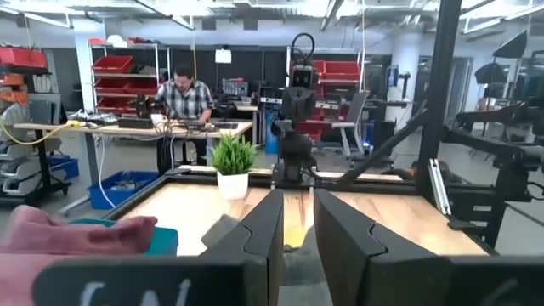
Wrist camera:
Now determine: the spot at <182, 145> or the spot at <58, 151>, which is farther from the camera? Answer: That would be the spot at <58, 151>.
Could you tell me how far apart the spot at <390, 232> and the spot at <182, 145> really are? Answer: I get 8.9 feet.
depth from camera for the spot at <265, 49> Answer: 15.1 feet from the camera.
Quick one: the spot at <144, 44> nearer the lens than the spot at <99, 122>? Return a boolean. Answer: false
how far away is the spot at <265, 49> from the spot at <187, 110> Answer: Around 8.0 feet.
